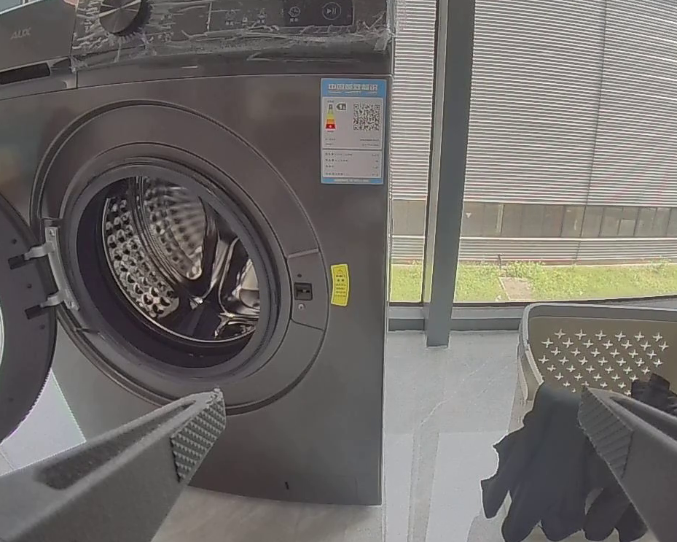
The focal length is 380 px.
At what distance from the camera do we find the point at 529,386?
49.3 centimetres

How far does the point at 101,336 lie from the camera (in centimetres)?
56.0

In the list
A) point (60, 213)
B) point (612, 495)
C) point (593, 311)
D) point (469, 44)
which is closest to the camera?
point (612, 495)

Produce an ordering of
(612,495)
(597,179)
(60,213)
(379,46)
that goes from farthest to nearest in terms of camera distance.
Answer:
(597,179)
(60,213)
(612,495)
(379,46)

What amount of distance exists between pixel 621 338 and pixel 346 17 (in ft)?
2.32

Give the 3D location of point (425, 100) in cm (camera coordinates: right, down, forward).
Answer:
(22.1, -43.9, 89.5)

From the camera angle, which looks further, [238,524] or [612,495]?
[238,524]

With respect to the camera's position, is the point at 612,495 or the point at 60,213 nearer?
the point at 612,495

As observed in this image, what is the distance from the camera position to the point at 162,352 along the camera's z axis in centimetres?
57.9

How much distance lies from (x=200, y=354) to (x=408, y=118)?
73.8 centimetres

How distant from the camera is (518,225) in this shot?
1.06 metres

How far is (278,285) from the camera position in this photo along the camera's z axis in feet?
1.55

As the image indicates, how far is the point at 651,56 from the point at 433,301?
0.98m

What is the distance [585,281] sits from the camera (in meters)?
1.12

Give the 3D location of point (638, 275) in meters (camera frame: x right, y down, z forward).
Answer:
(1.040, 0.052, 1.090)

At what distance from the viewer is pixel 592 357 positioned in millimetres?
628

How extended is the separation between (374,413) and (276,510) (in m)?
0.33

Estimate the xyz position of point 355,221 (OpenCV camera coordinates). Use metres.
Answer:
(0.018, -0.054, 0.414)

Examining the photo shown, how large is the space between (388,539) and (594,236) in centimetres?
102.8

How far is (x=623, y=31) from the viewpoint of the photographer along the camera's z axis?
0.74 meters

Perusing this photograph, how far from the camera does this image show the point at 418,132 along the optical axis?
933 mm

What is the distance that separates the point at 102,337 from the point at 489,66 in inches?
40.98
